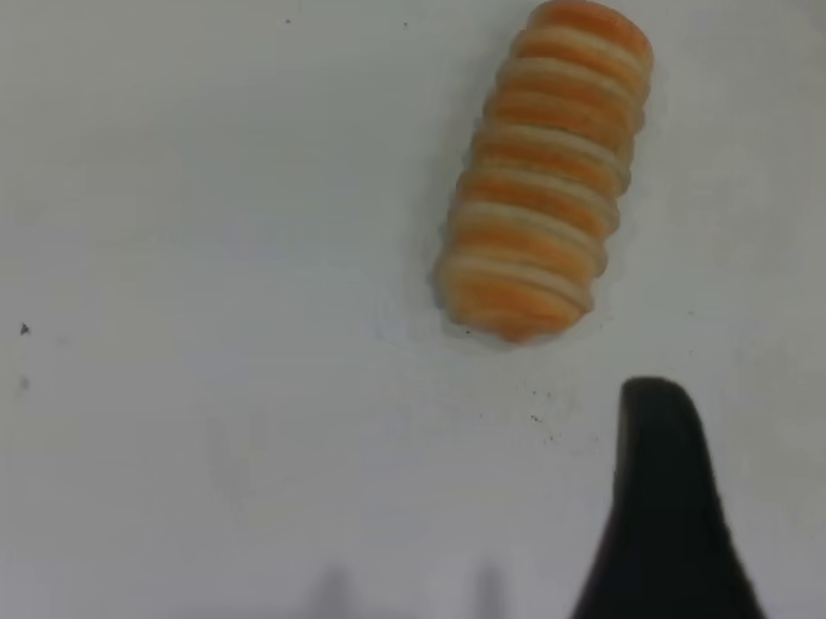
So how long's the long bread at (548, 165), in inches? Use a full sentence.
Taking its longest dimension, the long bread at (548, 165) measures about 5.7 in.
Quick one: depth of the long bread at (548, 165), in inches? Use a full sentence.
The depth of the long bread at (548, 165) is 16.1 in.
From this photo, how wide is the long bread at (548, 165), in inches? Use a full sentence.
The breadth of the long bread at (548, 165) is about 2.5 in.
